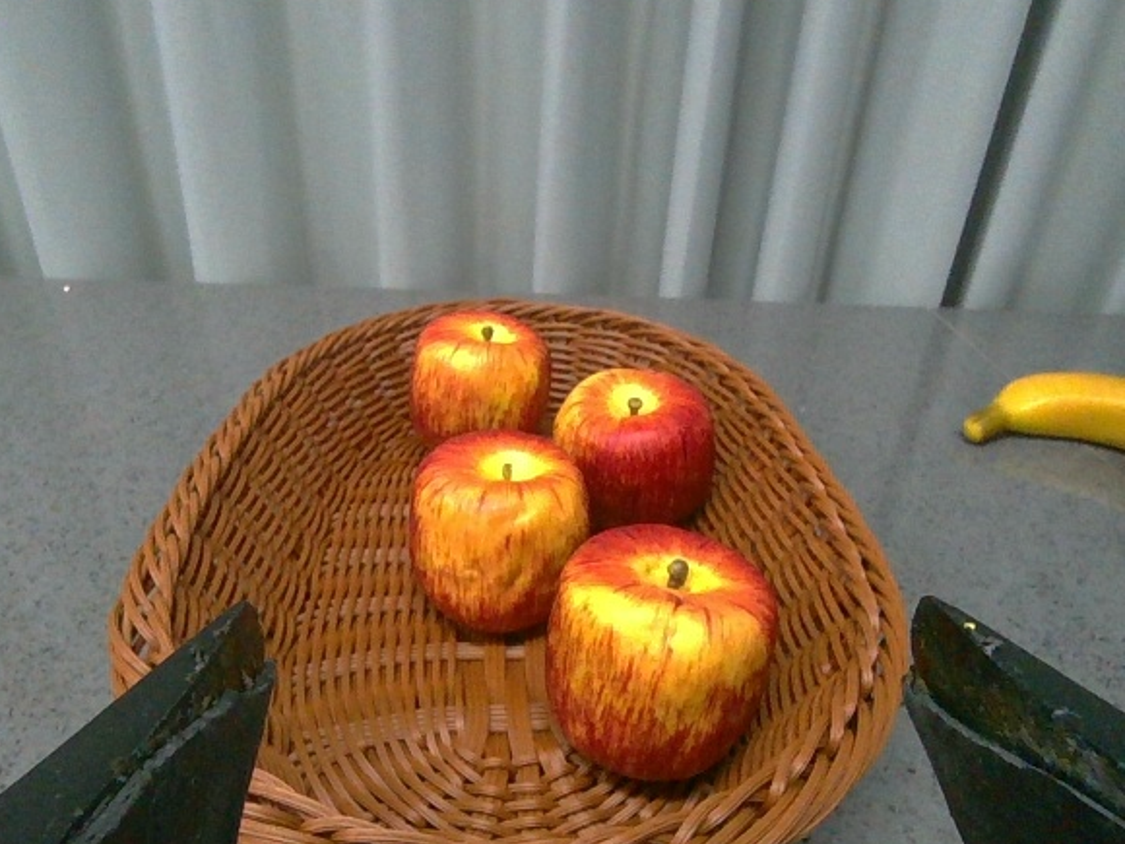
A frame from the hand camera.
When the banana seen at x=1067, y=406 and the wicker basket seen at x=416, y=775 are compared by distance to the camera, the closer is the wicker basket.
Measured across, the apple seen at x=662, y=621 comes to 62 mm.
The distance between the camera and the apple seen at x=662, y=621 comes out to 202 mm.
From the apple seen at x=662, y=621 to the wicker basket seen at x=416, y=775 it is 94 mm.
